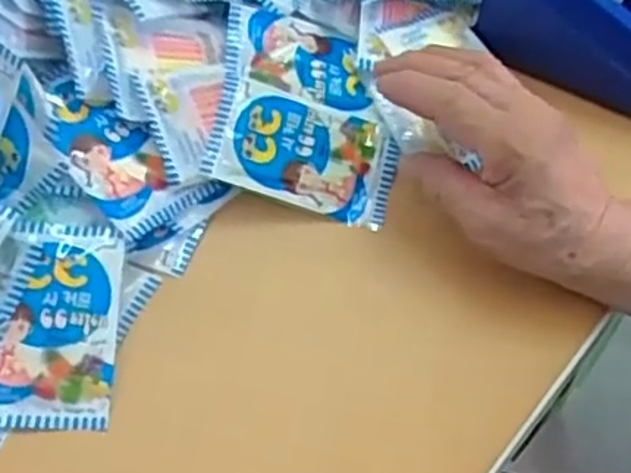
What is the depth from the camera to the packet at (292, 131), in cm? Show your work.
Opposite edges: (219, 106), (397, 149)
Actual size across the view ~ 10.4 cm
Apparent size = sqrt((397 - 219)**2 + (149 - 106)**2) = 183 px
Focal length ~ 830 px
Distance from the camera = focal length * actual size / apparent size = 830 * 10.4 / 183 = 47.2 cm
